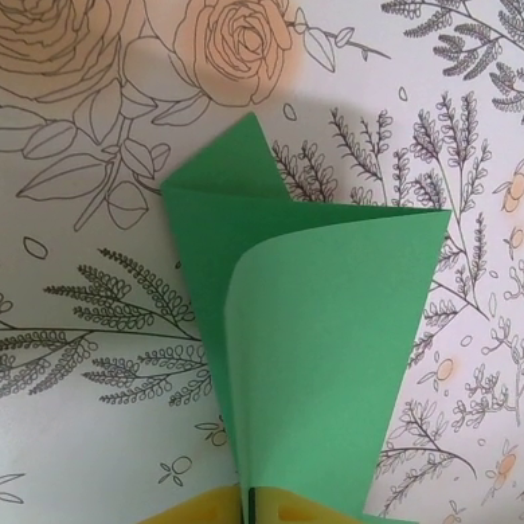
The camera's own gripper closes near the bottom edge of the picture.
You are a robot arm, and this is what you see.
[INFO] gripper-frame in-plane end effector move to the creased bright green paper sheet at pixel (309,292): right by 16 mm; up by 19 mm
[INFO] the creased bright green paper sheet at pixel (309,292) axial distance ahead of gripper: 57 mm
